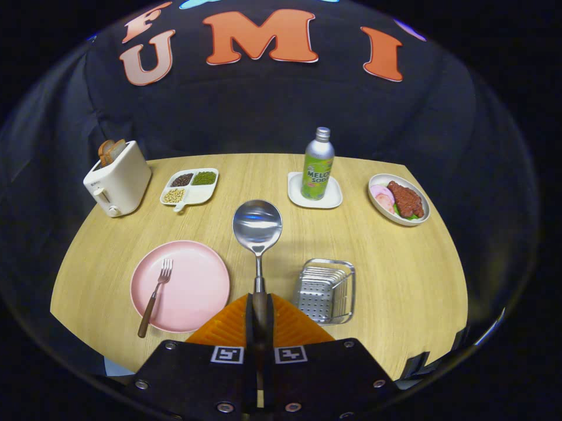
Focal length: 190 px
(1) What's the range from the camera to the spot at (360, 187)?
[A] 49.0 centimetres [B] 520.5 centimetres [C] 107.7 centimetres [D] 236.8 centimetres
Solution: [A]
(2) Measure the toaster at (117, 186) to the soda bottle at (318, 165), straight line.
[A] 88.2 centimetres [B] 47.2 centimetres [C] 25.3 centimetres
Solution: [B]
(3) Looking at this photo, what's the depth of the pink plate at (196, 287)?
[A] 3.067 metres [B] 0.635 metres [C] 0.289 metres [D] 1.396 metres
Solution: [C]
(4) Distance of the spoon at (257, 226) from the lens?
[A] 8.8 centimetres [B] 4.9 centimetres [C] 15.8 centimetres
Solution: [C]
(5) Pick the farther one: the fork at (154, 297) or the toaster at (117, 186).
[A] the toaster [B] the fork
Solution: [A]
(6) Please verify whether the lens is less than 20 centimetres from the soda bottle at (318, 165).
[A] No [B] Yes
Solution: [A]
